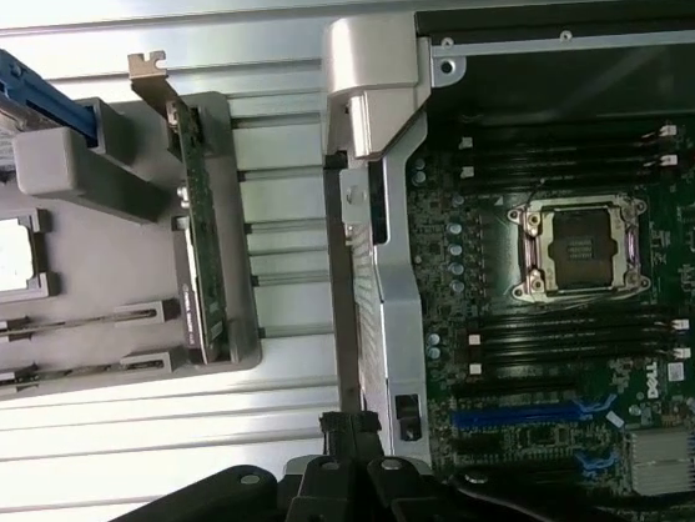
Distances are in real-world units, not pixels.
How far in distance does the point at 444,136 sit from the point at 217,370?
0.770ft

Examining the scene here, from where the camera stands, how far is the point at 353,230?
0.319m

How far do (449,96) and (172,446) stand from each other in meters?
0.312

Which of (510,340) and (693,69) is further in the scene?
(510,340)

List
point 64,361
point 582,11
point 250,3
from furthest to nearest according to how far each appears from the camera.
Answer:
point 250,3 → point 64,361 → point 582,11

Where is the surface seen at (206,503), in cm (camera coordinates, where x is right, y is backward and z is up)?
(-2.6, -8.6, -4.4)

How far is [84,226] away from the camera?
1.157 ft

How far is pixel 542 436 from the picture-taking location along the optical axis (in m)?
0.360

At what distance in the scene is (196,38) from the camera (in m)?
0.371

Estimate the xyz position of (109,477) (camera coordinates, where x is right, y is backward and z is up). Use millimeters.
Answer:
(-182, -358, -165)

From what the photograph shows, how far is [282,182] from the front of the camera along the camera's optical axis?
371 millimetres

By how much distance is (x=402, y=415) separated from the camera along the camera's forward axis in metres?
0.204

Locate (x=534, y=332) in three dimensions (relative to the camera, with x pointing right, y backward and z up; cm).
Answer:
(13.5, -35.9, -5.2)

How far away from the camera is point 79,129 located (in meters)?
0.302

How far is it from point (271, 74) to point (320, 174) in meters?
0.084

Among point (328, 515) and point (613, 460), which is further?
point (613, 460)

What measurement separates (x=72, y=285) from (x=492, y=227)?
12.11 inches

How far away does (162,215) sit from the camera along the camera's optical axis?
35.6cm

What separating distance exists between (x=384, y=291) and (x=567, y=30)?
133 millimetres

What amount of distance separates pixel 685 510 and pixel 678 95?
0.297m

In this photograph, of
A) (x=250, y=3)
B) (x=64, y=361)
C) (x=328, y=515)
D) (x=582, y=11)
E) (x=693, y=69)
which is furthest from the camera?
(x=250, y=3)

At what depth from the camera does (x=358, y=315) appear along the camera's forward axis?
1.085 ft

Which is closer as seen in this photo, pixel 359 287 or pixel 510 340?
pixel 359 287
